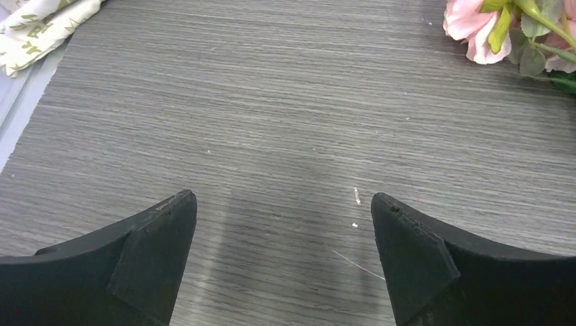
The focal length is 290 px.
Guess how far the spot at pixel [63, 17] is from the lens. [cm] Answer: roughly 23.3 centimetres
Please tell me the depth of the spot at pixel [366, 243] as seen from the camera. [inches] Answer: roughly 6.6 inches
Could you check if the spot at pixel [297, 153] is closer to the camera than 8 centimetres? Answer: no
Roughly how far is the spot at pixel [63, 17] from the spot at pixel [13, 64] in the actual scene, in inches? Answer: roughly 2.4 inches
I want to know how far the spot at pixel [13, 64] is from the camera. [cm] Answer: roughly 24.3 centimetres
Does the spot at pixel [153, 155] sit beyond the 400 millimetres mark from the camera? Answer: no
